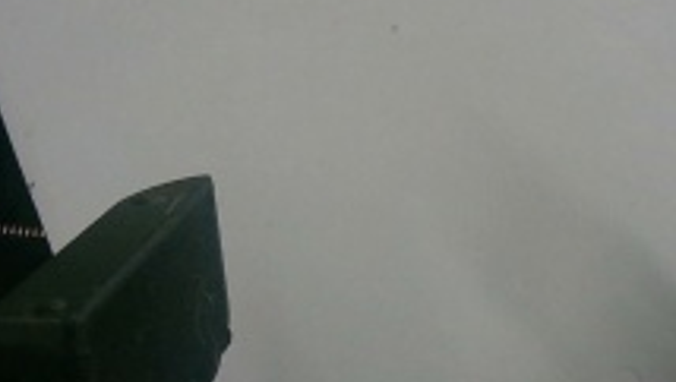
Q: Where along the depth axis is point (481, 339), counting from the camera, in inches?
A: 5.5 in.
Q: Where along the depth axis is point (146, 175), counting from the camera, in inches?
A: 8.0 in.
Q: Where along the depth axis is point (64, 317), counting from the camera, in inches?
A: 2.7 in.
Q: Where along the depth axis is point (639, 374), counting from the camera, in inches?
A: 4.8 in.
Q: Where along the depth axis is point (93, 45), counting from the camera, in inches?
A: 9.4 in.
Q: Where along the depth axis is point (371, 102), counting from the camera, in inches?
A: 7.1 in.
